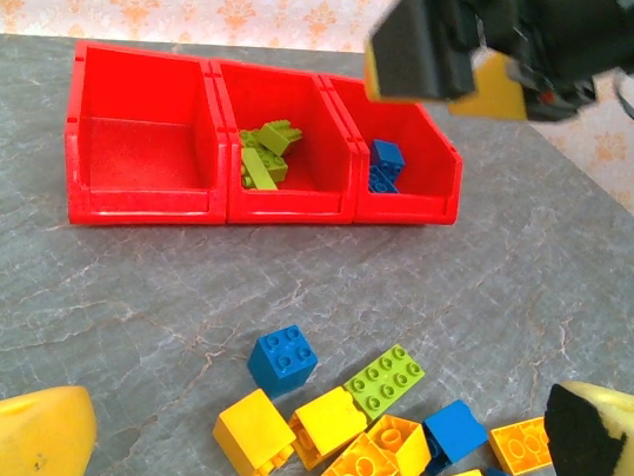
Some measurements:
distance camera to the point at (389,445):
0.31 m
the point at (31,125) observed depth:
0.44 m
depth to the point at (178,369):
0.32 m
